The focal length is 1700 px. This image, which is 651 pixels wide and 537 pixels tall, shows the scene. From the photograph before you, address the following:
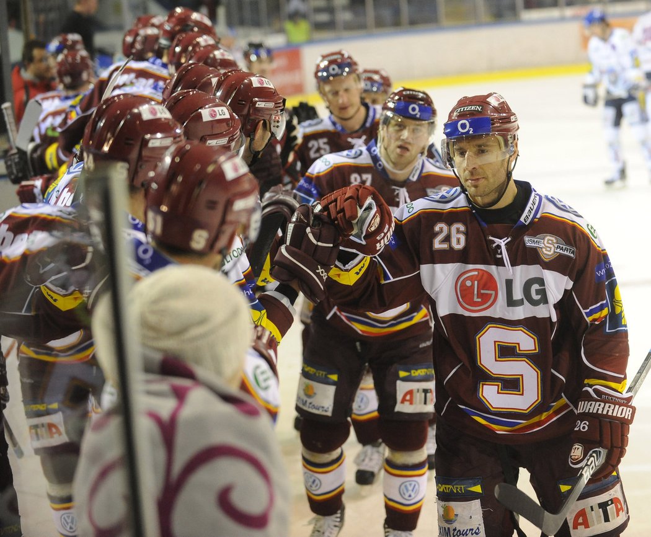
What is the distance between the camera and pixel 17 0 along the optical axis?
1562 cm

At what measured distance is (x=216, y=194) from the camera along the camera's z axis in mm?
2937

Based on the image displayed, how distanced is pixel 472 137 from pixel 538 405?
0.69m

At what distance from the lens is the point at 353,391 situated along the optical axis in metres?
5.87

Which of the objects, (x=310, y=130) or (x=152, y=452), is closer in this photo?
(x=152, y=452)

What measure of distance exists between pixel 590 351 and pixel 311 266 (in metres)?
0.71

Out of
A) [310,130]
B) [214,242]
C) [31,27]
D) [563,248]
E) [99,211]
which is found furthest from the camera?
[31,27]

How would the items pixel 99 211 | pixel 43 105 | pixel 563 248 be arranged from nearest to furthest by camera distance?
pixel 99 211 → pixel 563 248 → pixel 43 105

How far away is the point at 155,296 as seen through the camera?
2180 millimetres

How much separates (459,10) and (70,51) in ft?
73.0

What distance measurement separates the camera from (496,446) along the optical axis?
4.32 m

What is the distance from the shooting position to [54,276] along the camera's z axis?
3.50m

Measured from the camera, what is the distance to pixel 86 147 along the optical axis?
4113 mm

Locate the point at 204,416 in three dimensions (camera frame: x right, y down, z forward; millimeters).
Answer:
(-150, 184, 2113)

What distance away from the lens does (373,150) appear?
6238mm

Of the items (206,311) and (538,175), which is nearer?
(206,311)

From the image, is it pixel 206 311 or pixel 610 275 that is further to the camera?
pixel 610 275

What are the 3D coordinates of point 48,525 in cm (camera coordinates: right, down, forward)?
(-58, 54, 357)

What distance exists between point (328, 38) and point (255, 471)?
30002 mm

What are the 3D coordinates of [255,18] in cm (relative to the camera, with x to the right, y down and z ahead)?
(-128, -458, 3111)

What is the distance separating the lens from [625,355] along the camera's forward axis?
4102mm

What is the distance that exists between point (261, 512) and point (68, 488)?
2.83 feet

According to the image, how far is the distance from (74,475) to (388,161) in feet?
11.8
